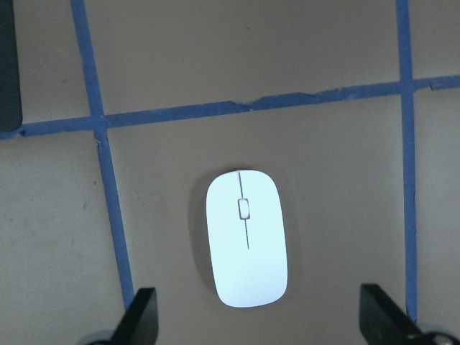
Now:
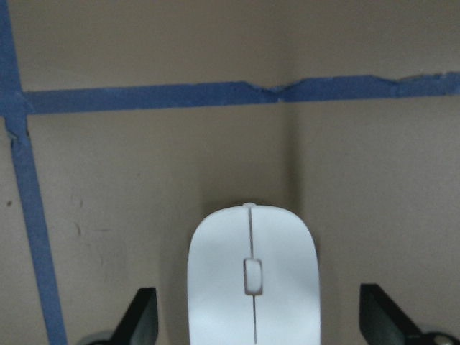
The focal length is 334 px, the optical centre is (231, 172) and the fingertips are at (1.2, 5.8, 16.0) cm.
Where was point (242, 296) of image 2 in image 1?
[238, 220]
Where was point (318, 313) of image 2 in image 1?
[282, 230]
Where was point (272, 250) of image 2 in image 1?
[254, 193]
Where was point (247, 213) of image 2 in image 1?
[238, 174]
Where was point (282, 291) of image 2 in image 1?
[261, 216]
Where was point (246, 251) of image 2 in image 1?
[239, 195]
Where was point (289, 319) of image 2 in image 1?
[266, 232]
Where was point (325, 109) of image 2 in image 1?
[276, 113]
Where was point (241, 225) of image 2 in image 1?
[235, 181]
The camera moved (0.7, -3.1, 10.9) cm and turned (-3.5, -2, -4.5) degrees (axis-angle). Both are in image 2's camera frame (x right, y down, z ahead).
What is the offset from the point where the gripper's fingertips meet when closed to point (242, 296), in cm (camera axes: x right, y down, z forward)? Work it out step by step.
Same point in image 1: (238, 220)
Lens distortion: small
Without the rotation = (238, 220) rotated by (3.5, 2, 4.5) degrees = (247, 200)
Parallax in y = 200 − 296 = -96 px
Pixels from centre = 200 − 172 = 28 px
Depth = (focal length × move down − pixels from centre × move ahead) / parallax = (334 × (-3.1) − 28 × 10.9) / (-96) = (-1035.4 − 305.2) / (-96) = -1340.6 / (-96) = 14.0 cm
Right of the camera = (x − centre x) × depth / focal length = (242 − 231) × 14.0 / 334 = 0.5 cm
Down from the camera = (y − centre y) × depth / focal length = (296 − 172) × 14.0 / 334 = 5.2 cm
Offset = (right, down, depth) − fingertips = (0.5, 5.2, 14.0) − (1.2, 5.8, 16.0) = (-0.7, -0.6, -2.0) cm
Between the fingers? yes
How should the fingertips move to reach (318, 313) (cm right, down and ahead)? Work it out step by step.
Same point in image 1: (282, 230)
Lens distortion: small
Without the rotation = (282, 230) rotated by (3.5, 2, 4.5) degrees = (290, 214)
Parallax in y = 214 − 313 = -99 px
Pixels from centre = 214 − 172 = 42 px
Depth = (focal length × move down − pixels from centre × move ahead) / parallax = (334 × (-3.1) − 42 × 10.9) / (-99) = (-1035.4 − 457.8) / (-99) = -1493.2 / (-99) = 15.1 cm
Right of the camera = (x − centre x) × depth / focal length = (318 − 231) × 15.1 / 334 = 3.9 cm
Down from the camera = (y − centre y) × depth / focal length = (313 − 172) × 15.1 / 334 = 6.4 cm
Offset = (right, down, depth) − fingertips = (3.9, 6.4, 15.1) − (1.2, 5.8, 16.0) = (2.7, 0.6, -0.9) cm
Between the fingers? maybe
